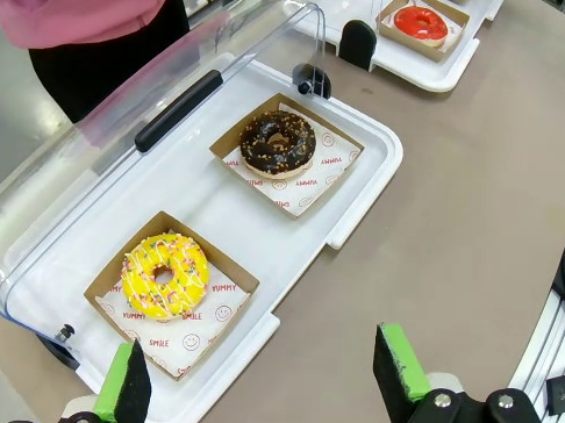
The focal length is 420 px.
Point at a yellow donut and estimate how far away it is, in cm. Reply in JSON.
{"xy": [162, 253], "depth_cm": 43.6}
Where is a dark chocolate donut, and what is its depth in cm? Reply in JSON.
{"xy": [276, 158], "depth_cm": 48.9}
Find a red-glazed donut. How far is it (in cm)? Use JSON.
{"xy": [420, 22], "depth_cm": 60.3}
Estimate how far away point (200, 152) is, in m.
0.538
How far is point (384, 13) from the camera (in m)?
0.632
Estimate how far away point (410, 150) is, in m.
0.527
